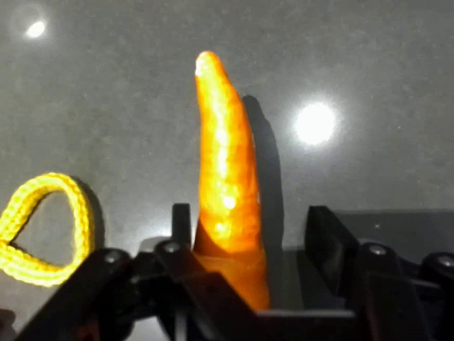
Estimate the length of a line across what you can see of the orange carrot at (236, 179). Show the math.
Real size ≈ 2.5 cm
Opposite edges: (199, 183), (257, 178)
Size in pixels = sqrt((257 - 199)^2 + (183 - 178)^2) = 58 px
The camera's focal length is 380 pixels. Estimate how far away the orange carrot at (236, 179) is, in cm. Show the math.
Distance = focal length * real size / size in pixels = 380 * 2.5 / 58 = 16.4 cm
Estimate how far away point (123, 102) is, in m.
0.234
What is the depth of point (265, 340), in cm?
7.6
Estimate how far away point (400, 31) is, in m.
0.203
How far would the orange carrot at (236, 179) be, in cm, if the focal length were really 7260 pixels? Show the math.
Distance = focal length * real size / size in pixels = 7260 * 2.5 / 58 = 312.9 cm
